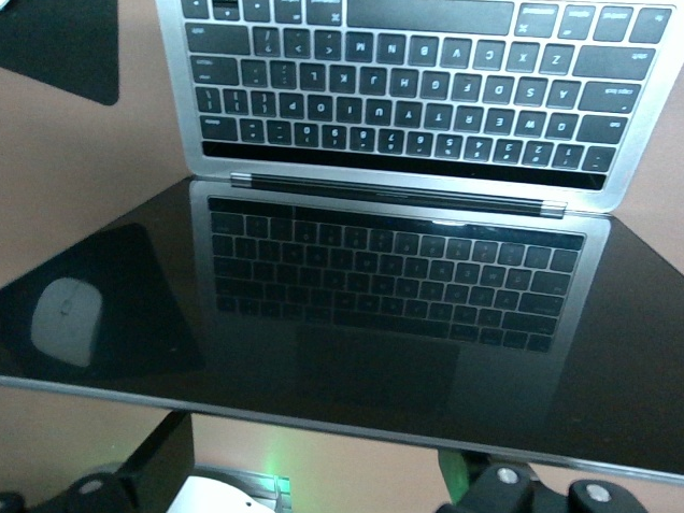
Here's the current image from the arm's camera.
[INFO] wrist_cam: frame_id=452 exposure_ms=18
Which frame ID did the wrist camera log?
frame 452
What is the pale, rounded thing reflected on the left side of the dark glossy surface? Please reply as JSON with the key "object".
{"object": "computer mouse"}
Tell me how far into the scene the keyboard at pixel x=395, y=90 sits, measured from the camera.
Around 25.7 cm.
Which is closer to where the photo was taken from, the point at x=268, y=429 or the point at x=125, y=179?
The point at x=125, y=179 is the nearer one.
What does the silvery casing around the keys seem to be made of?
It seems to be made of metal.
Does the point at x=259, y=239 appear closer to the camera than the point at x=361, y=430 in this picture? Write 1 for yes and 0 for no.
0
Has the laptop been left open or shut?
open
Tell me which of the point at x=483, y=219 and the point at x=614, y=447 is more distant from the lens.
The point at x=483, y=219 is the more distant one.
